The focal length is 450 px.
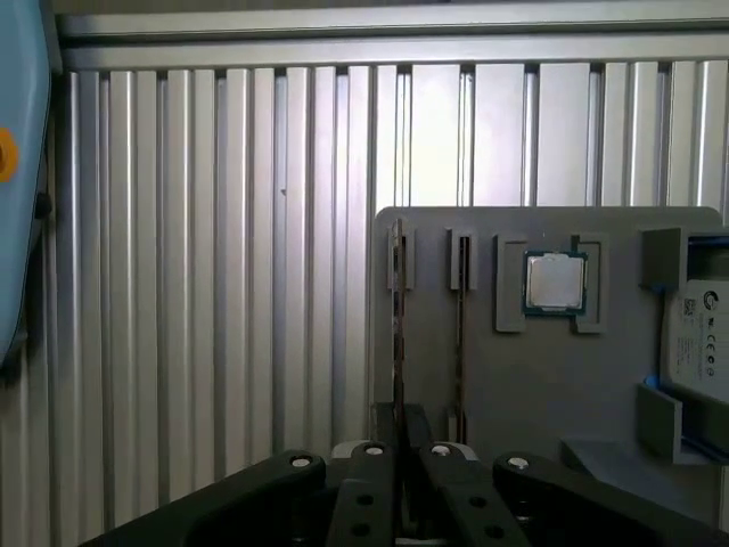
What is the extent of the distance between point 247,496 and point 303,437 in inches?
8.23

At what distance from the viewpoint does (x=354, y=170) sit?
285 mm

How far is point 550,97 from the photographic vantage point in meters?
0.274

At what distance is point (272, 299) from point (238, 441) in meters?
0.098

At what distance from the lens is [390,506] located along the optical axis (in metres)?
0.090

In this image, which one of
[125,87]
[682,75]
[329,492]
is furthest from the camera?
[125,87]

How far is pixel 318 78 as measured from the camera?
28.5 centimetres

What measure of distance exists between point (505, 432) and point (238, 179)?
0.763ft

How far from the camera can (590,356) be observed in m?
0.272

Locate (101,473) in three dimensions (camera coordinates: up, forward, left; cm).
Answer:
(-13.4, 30.5, 18.0)

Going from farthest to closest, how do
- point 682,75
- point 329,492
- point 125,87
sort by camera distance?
point 125,87 > point 682,75 > point 329,492

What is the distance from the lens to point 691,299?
23.7 centimetres

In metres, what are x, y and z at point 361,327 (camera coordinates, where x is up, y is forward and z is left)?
(-0.031, 0.288, 0.002)

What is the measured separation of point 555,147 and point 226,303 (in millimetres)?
230

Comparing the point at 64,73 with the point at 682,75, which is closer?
the point at 682,75

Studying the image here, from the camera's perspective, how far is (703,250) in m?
0.229

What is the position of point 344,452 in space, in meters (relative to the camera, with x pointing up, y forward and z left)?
(-0.048, 0.122, 0.006)

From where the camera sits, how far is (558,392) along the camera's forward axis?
0.275m

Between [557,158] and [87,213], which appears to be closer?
[557,158]

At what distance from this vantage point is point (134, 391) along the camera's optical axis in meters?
0.305

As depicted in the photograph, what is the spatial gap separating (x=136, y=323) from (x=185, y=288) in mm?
43
